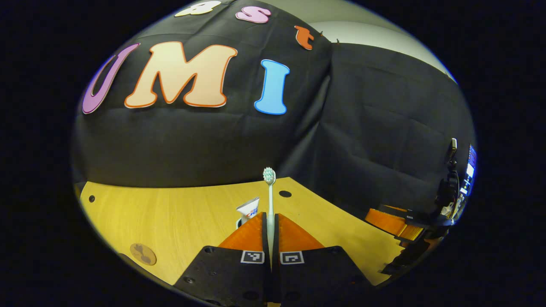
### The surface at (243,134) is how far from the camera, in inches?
Approximately 20 in

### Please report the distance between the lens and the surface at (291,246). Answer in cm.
Approximately 8 cm

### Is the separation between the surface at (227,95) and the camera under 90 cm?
Yes

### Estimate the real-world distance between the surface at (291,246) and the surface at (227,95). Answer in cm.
Approximately 49 cm

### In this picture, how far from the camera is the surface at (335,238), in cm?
Approximately 28 cm

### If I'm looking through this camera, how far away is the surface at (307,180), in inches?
Approximately 35 in

